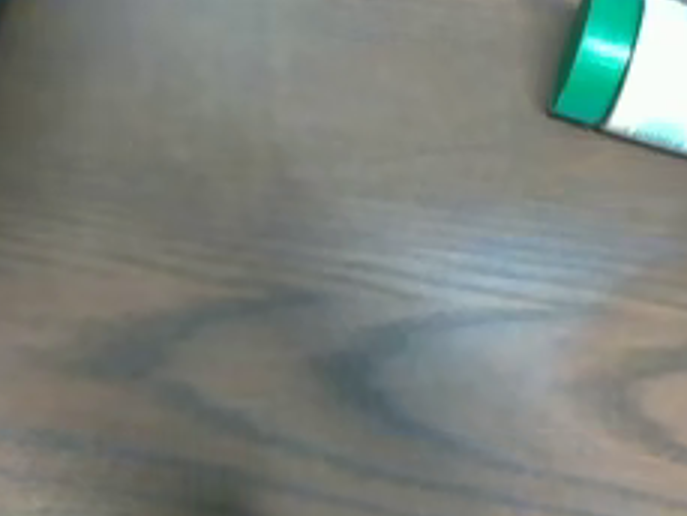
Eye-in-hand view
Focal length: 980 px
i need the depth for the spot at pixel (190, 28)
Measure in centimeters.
about 48.8 centimetres
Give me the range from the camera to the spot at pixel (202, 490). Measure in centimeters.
about 38.4 centimetres
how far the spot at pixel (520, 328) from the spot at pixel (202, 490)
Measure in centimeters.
about 15.2 centimetres
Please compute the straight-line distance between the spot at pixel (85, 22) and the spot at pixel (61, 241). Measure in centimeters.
about 12.5 centimetres
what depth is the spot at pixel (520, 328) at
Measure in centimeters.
about 43.0 centimetres
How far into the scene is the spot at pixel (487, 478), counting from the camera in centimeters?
about 39.8 centimetres
